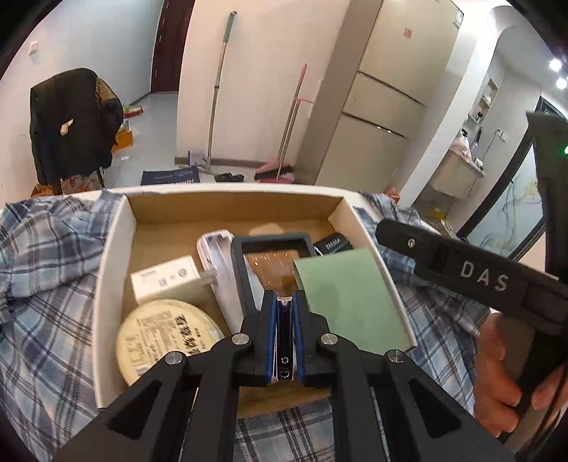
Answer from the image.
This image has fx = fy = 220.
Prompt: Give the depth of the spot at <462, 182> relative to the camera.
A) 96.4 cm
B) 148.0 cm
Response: B

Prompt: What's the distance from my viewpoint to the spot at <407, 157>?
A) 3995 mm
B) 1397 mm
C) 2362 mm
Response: B

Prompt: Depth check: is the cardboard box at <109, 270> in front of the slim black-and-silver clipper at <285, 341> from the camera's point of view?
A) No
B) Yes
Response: A

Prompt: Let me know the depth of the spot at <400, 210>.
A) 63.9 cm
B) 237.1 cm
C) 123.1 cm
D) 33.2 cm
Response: D

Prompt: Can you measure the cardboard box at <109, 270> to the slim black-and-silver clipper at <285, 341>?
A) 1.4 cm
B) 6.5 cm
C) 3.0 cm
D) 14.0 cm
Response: D

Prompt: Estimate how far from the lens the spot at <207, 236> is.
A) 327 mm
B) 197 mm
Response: B

